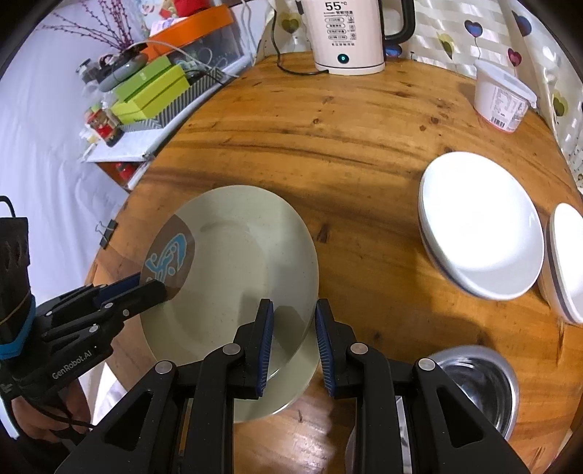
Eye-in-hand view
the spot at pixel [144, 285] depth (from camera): 5.5 inches.
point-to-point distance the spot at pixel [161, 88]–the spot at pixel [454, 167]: 22.6 inches.
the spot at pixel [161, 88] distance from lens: 14.1 inches.
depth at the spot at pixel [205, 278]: 6.1 inches.
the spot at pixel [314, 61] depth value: 13.5 inches.
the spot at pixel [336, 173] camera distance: 8.6 inches.
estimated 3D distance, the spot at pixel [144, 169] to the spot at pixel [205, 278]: 35.7 inches.
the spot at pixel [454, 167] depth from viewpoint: 4.9 inches.
